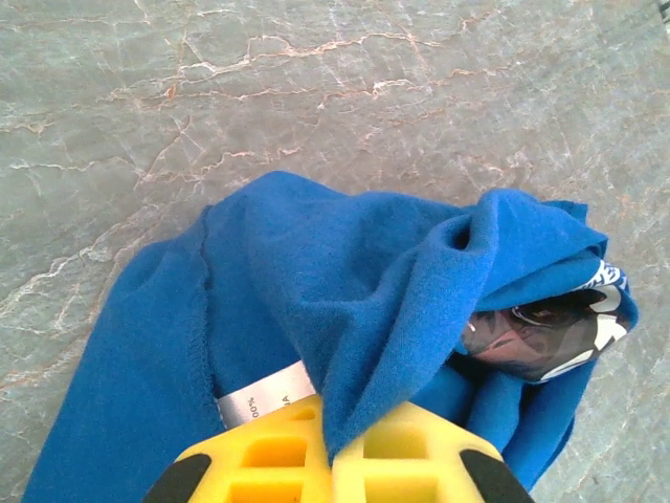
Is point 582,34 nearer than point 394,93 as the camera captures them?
No

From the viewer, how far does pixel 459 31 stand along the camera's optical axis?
0.352 metres

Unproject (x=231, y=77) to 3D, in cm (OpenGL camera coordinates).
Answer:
(-6.1, 10.8, -25.3)

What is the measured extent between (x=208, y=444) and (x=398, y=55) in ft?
1.041

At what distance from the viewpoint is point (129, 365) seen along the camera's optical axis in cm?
16.2

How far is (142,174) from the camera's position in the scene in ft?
0.718

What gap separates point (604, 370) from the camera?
0.340m

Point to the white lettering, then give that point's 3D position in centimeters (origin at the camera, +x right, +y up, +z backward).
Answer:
(612, 283), at (13.9, -1.5, -20.1)

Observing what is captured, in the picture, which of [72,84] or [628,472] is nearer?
[72,84]

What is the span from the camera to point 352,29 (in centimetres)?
30.2

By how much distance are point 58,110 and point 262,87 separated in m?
0.114

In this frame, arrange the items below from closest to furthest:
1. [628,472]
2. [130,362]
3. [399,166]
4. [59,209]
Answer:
[130,362], [59,209], [399,166], [628,472]

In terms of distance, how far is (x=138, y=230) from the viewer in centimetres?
21.3

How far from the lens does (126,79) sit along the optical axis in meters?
0.226

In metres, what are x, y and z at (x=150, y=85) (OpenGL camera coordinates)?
(-0.101, 0.094, -0.231)

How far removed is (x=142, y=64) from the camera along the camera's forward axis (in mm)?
231

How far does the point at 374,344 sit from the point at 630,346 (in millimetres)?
385

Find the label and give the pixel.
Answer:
(262,396)

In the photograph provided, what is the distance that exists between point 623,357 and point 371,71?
321 mm
